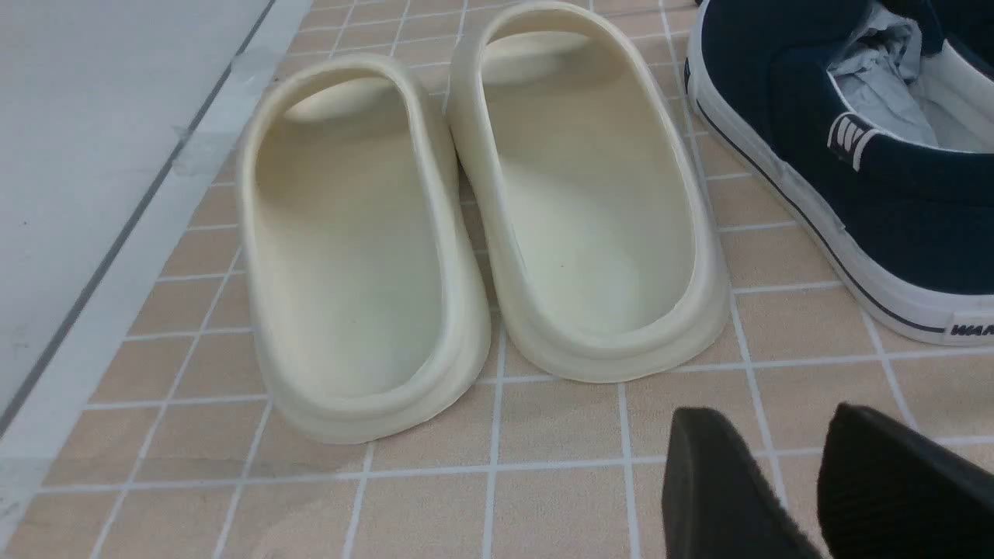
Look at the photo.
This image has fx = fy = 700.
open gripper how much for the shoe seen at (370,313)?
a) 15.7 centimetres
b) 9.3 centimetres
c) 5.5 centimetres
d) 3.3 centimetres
b) 9.3 centimetres
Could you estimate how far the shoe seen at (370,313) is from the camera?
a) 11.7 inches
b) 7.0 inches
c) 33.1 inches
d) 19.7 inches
a) 11.7 inches
